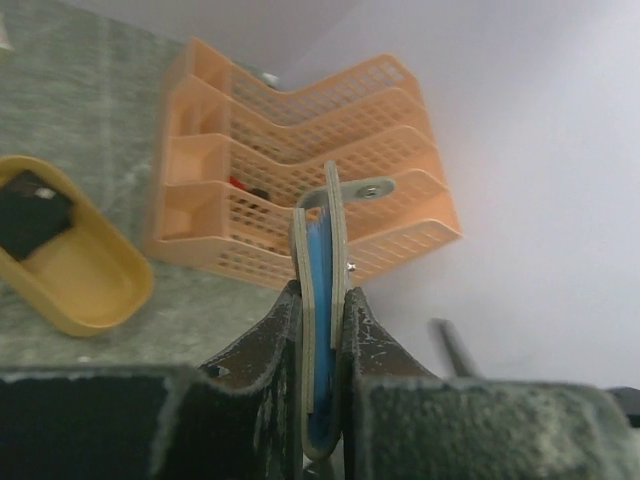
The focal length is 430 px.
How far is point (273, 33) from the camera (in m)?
0.82
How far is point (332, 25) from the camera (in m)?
0.86
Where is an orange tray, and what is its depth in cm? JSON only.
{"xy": [83, 279], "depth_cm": 45.3}
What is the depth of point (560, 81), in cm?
64.7
